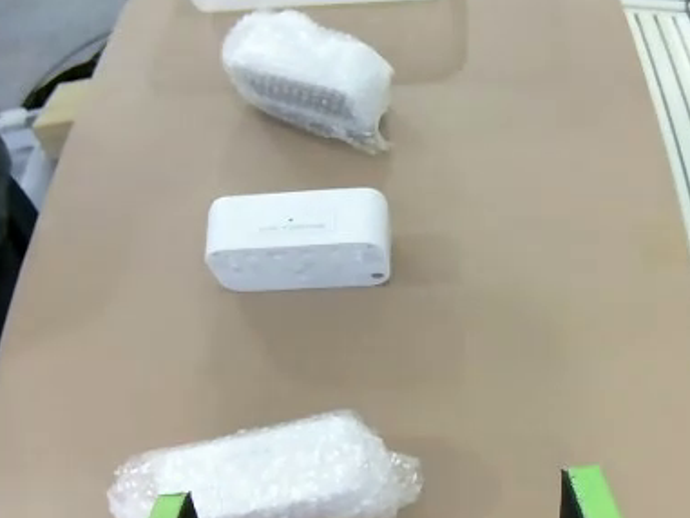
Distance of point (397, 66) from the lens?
I'd estimate 25.3in.
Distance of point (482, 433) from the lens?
I'd estimate 17.6in.
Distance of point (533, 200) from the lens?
I'd estimate 21.3in.
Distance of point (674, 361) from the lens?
I'd estimate 17.8in.
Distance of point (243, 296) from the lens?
I'd estimate 20.8in.
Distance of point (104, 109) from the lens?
I'd estimate 26.4in.
